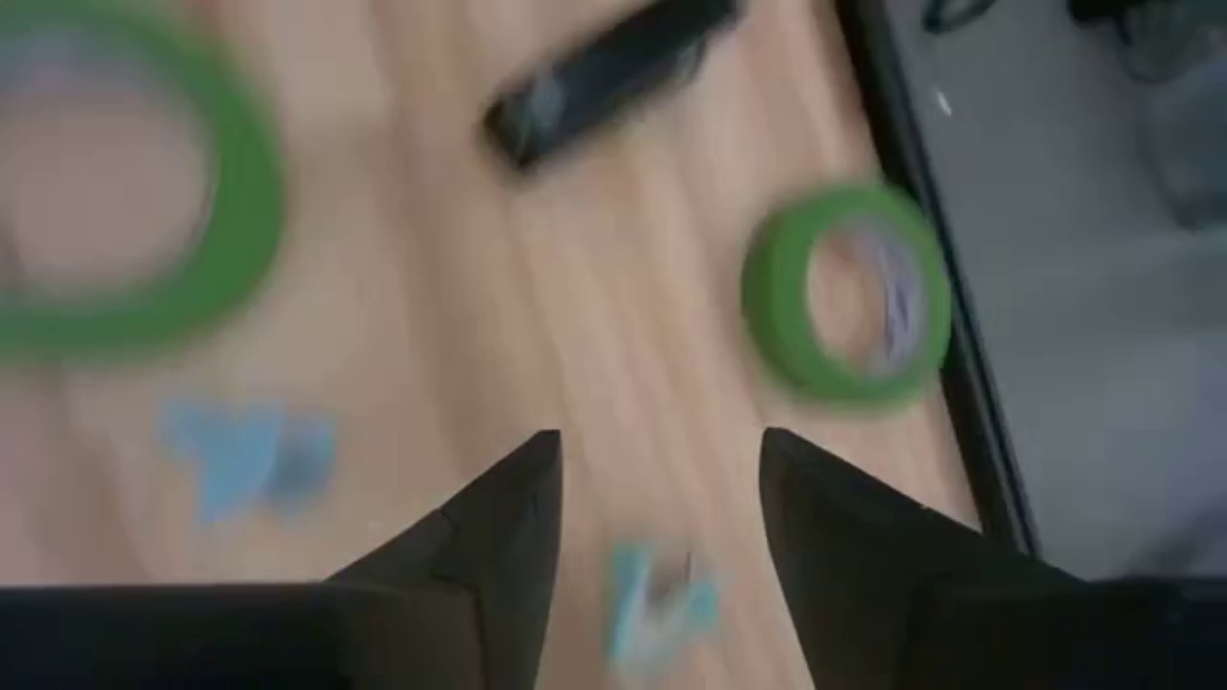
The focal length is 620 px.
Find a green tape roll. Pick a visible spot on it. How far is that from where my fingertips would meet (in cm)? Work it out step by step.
Where the fingertips would meet: at (667, 454), depth: about 10.9 cm
Green tape roll: at (871, 211), depth: about 32.1 cm
Ahead = object depth - fingertip depth = 32.1 - 10.9 = 21.2 cm
Right of the fingertips: about 12.6 cm
Down from the fingertips: about -8.9 cm
Straight-line distance = sqrt(ahead^2 + right^2 + down^2) = sqrt(21.2^2 + 12.6^2 + (-8.9)^2) = 26.2 cm
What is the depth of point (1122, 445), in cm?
192.8
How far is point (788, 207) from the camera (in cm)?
31.4
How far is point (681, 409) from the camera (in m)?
0.29
